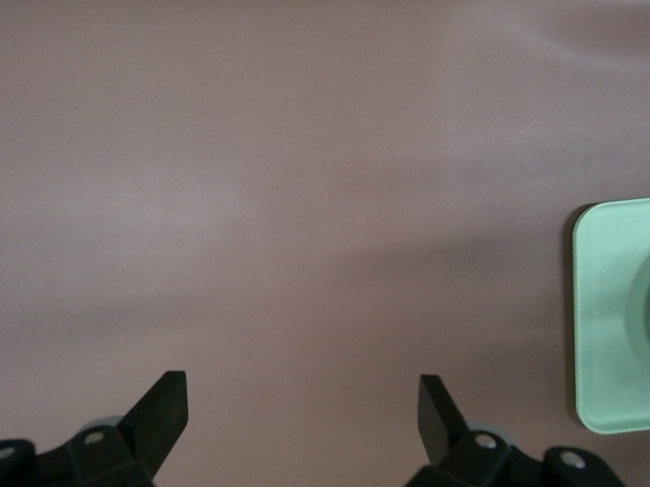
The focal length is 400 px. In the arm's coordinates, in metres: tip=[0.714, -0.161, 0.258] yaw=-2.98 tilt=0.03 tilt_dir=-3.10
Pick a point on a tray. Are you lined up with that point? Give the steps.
Tray: at (614, 315)
Going straight down, the gripper lands at: (311, 283)
Gap right in the picture: about 0.339 m
Gap up in the picture: about -0.046 m
Picture right, in the arm's axes = (cos(yaw), sin(yaw)) = (cos(-2.98), sin(-2.98)) = (-0.987, -0.161)
Picture up, in the arm's axes = (-sin(yaw), cos(yaw)) = (0.161, -0.987)
Move = gap right * picture right + gap up * picture up = 0.339 * (-0.987, -0.161) + (-0.046) * (0.161, -0.987) = (-0.342, -0.009) m
New position = tip + move = (0.714, -0.161) + (-0.342, -0.009) = (0.372, -0.170) m
Distance to move = sqrt((-0.342)^2 + (-0.009)^2) = 0.342 m
Lined up (within 0.02 m)? 0.342 >= 0.02, so no
